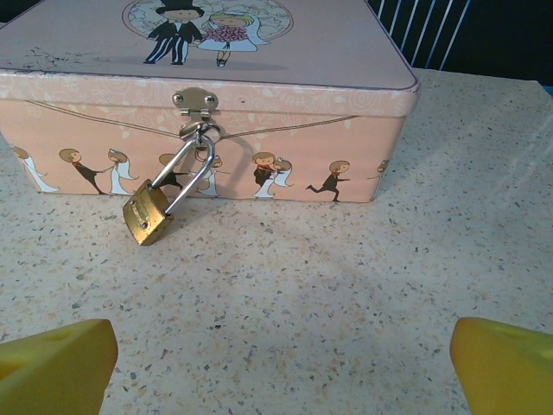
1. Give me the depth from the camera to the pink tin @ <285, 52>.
About 201 mm.
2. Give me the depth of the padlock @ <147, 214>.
About 193 mm.
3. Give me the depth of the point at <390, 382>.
About 159 mm.
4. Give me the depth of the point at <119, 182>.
About 218 mm.
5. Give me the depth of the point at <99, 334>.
About 88 mm.
